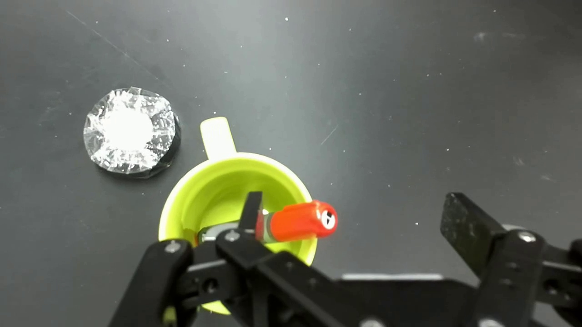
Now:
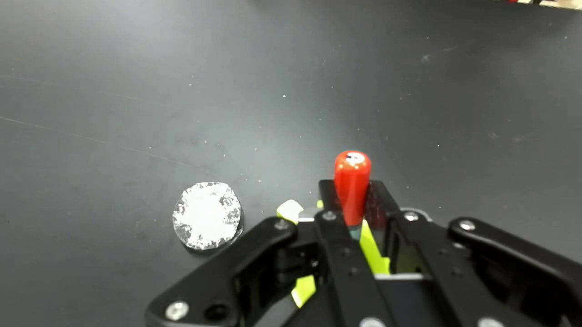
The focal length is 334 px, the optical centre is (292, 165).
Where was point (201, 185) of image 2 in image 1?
[135, 91]
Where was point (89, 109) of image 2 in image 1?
out of view
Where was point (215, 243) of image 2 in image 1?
[126, 168]
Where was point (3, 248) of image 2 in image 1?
out of view
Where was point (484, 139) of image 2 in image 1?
[506, 163]
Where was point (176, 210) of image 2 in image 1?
[94, 110]
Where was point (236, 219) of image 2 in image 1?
[163, 148]
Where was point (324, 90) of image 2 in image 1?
[339, 30]
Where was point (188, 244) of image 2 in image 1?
[93, 157]
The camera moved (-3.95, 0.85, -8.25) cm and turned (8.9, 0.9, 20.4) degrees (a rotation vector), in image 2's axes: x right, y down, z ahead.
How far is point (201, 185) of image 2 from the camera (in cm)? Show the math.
In image 1: (135, 91)
Lens distortion: small
Without the rotation = (135, 91) rotated by (-8.9, -0.9, -20.4) degrees = (123, 202)
Shift in x = 123 - 201 = -78 px
Pixels from centre = 123 - 292 = -169 px
Depth = (focal length × move right - pixels from centre × move ahead) / shift = (334 × (-3.95) - (-169) × (-8.25)) / (-78) = (-1319.3 - 1394.25) / (-78) = -2713.55 / (-78) = 34.8 cm
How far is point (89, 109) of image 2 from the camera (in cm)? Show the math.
In image 1: out of view, so can't triangulate
Depth ≈ 41.3 cm
